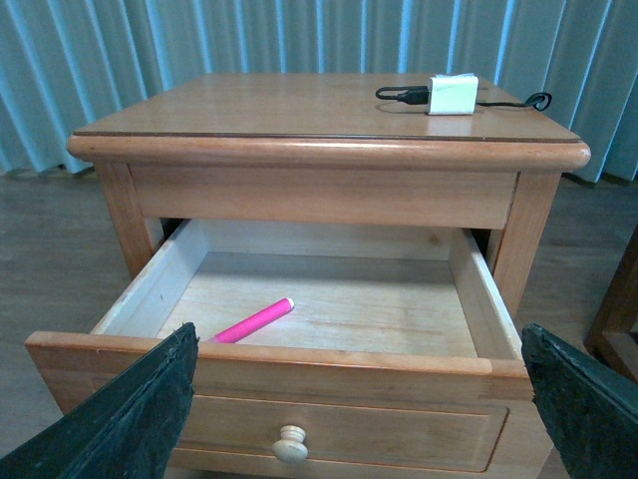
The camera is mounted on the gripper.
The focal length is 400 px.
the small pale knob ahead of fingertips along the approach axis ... 9 cm.
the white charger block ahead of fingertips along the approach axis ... 36 cm.
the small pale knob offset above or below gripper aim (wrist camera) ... Down 19 cm.
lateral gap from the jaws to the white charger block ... Right 13 cm.
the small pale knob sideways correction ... Left 3 cm.
